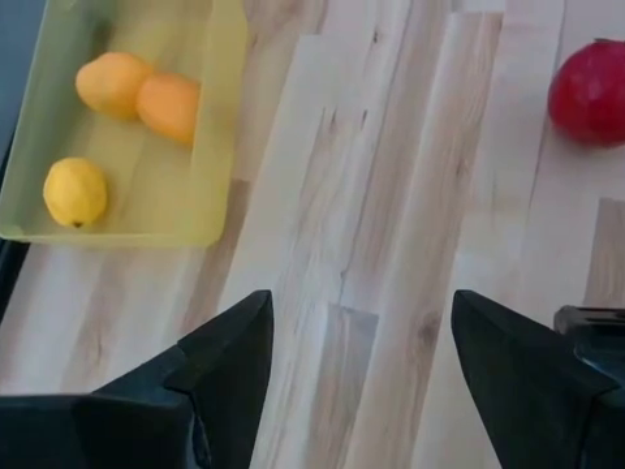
Panning which way, right or left, would be a mistake if you want the tomato located at (611, 84) centred in the shot?
Answer: left
Suppose each object is pasted where the other one was. Is the tomato located at (611, 84) now to the right or left of the yellow lemon located at (76, 181)?
Answer: left
A scan reads the image's pixels row by row starting from the bottom. Which does it reach first, the yellow lemon located at (76, 181) or the tomato located at (611, 84)?
Answer: the yellow lemon
If you slide a card upward over the picture from the bottom, which of the yellow lemon located at (76, 181) or the tomato located at (611, 84) disappears sooner?
Answer: the yellow lemon
